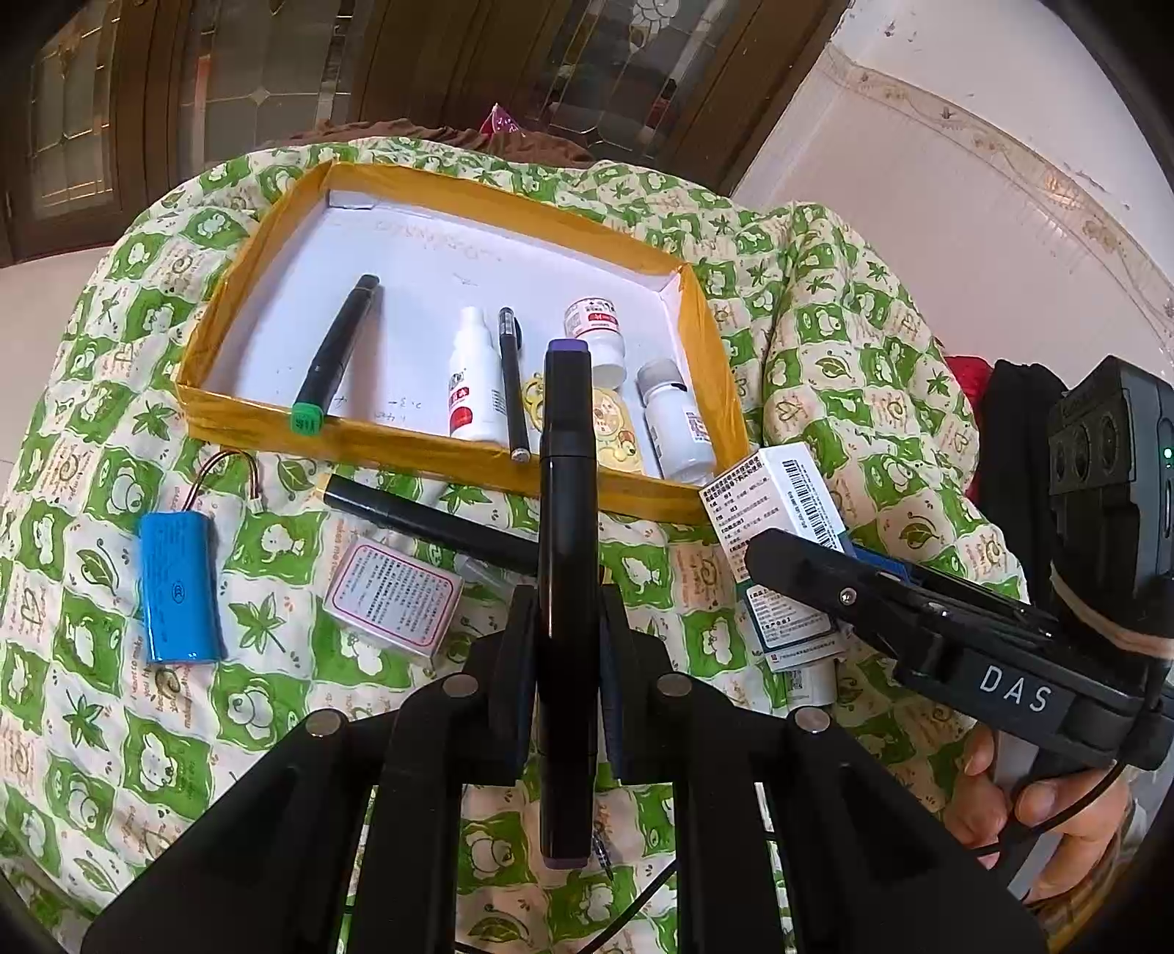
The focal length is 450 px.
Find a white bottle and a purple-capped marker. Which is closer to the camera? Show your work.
White bottle: pixel (676, 425), depth ~ 26.4 cm
Purple-capped marker: pixel (563, 456), depth ~ 11.4 cm
Compare the depths: 11.4 < 26.4
Closer: purple-capped marker
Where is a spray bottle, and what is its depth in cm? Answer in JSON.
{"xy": [469, 382], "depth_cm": 21.8}
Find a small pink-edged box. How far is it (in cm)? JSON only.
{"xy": [392, 599], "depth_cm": 15.4}
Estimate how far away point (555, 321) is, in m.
0.305
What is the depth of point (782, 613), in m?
0.140
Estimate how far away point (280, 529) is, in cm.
17.4
